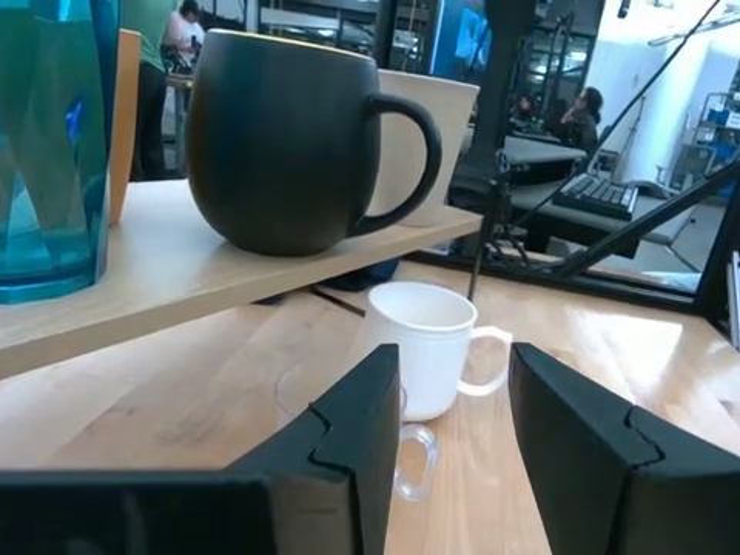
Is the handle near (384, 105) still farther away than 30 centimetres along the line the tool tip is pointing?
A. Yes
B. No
B
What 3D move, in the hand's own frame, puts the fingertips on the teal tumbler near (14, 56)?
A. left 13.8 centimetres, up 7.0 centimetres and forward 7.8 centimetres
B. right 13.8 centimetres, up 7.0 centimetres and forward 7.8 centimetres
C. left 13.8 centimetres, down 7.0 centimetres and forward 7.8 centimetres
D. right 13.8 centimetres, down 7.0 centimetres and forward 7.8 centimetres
A
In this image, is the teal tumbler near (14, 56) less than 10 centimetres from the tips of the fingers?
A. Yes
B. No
B
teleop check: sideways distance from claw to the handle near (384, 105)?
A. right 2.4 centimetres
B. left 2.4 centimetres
B
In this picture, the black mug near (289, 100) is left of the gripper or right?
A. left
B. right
A
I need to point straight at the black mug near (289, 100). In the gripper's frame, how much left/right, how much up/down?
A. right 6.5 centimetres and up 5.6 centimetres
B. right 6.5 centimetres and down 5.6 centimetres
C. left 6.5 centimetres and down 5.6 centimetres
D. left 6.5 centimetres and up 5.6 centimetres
D
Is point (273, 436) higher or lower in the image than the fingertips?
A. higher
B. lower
B
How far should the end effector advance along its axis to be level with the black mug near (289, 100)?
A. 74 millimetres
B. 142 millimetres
B
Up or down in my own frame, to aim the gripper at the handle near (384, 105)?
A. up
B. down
A
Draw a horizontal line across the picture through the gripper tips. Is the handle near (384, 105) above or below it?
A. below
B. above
B
